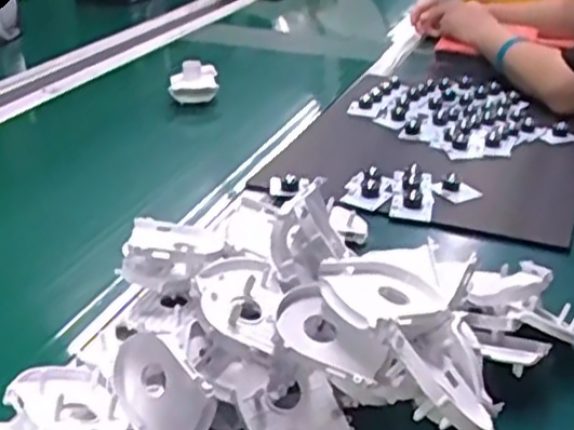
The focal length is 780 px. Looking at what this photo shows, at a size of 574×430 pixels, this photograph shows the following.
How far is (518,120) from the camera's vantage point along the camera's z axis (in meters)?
1.015

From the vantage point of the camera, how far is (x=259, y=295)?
22.94 inches

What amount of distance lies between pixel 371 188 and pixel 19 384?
0.458 m

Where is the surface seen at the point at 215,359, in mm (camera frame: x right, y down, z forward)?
(-53, 107, 576)

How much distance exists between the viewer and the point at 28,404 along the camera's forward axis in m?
0.500

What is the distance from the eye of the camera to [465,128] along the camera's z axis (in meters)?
0.997

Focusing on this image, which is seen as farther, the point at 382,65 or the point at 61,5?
the point at 61,5

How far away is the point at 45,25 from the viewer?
5.362 ft

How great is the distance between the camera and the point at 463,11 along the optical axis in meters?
1.193

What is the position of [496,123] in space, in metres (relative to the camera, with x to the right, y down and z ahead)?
(0.275, -0.120, 1.015)

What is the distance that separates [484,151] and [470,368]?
523 mm

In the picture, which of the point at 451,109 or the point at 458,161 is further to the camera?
the point at 451,109

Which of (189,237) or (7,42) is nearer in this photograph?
(189,237)

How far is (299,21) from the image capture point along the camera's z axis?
1979 mm

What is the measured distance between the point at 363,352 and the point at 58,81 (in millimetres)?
837

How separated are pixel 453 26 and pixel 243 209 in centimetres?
70.3

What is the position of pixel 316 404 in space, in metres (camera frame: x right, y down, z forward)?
(0.019, 0.126, 0.517)

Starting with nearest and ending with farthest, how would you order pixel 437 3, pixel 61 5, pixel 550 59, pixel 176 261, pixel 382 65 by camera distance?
pixel 176 261 → pixel 550 59 → pixel 382 65 → pixel 437 3 → pixel 61 5

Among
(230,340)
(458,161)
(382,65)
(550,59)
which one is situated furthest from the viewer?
(382,65)

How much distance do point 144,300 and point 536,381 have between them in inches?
12.65

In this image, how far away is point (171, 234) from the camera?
0.675 m

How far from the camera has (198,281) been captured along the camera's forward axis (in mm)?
588

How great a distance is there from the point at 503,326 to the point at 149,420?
27.3 cm
